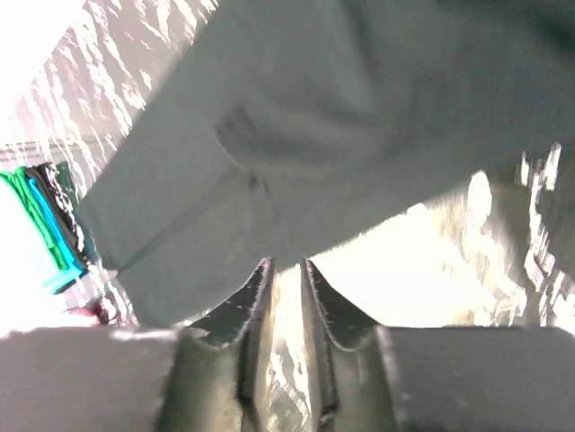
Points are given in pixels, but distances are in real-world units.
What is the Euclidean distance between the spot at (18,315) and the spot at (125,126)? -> Roughly 60.9 centimeters in a straight line.
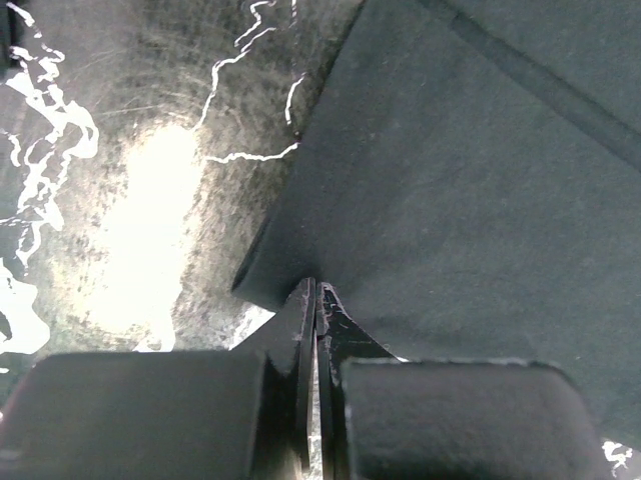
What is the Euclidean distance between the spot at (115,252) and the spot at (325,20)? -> Roughly 11.2 centimeters in a straight line.
